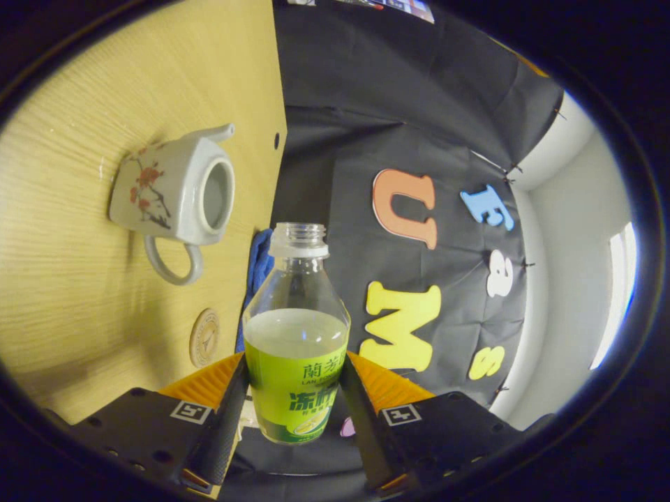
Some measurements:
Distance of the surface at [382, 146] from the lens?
Roughly 0.887 m.
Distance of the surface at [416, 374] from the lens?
Roughly 0.698 m.
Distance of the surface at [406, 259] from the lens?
Roughly 0.803 m.
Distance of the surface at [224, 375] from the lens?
Roughly 0.096 m.
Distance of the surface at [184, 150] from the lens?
Roughly 0.073 m.
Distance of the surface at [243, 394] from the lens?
Roughly 0.100 m.
